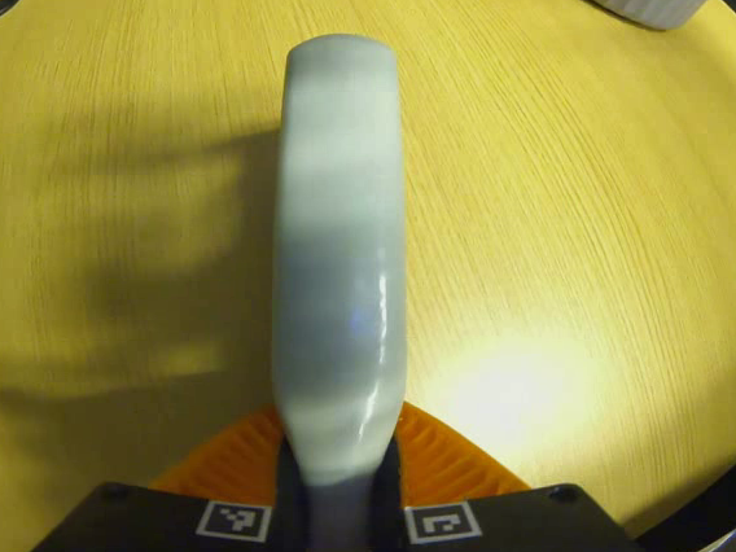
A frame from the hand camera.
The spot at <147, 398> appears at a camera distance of 17 centimeters.
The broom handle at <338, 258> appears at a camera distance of 11 centimeters.
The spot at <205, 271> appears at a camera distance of 18 centimeters.
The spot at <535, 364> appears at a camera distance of 19 centimeters.
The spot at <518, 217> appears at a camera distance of 20 centimeters.
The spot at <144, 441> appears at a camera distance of 17 centimeters.
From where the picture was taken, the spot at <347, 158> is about 11 centimeters away.
